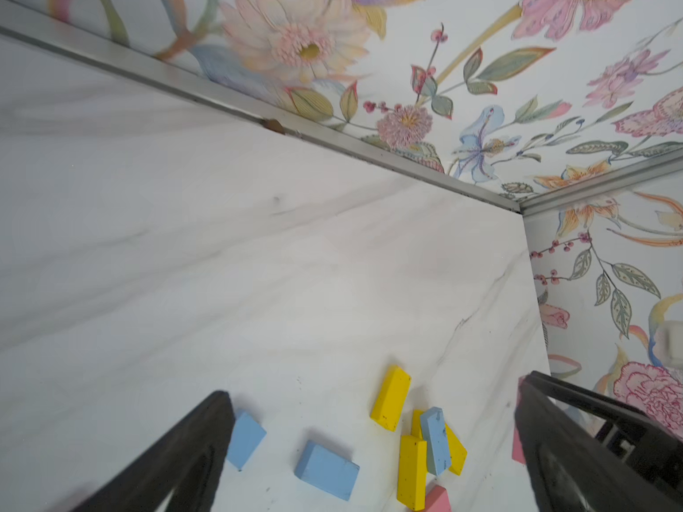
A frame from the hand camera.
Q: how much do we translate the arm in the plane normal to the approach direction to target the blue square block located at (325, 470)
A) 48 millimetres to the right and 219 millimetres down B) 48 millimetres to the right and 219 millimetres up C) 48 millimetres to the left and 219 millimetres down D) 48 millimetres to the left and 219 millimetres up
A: C) 48 millimetres to the left and 219 millimetres down
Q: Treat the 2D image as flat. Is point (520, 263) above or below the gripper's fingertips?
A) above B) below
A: A) above
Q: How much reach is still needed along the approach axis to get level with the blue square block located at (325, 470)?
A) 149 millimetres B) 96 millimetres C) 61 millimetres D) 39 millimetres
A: B) 96 millimetres
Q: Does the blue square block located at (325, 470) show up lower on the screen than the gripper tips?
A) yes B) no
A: A) yes
